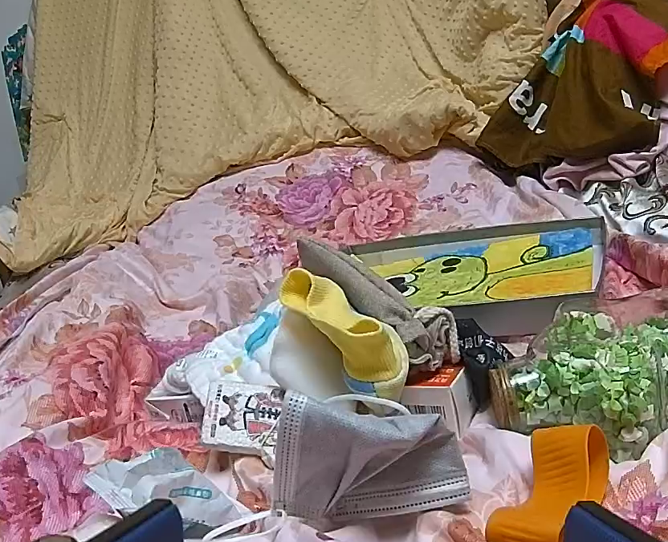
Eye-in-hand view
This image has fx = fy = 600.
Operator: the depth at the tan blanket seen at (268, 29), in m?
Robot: About 1.199 m from the camera.
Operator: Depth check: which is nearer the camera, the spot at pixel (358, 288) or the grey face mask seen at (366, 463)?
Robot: That's the grey face mask seen at (366, 463).
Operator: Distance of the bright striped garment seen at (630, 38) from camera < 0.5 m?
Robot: No
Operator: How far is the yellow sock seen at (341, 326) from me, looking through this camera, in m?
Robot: Somewhere near 0.355 m.
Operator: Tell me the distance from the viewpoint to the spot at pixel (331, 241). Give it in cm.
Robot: That's 91.7 cm.
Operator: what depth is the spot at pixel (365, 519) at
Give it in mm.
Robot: About 311 mm.
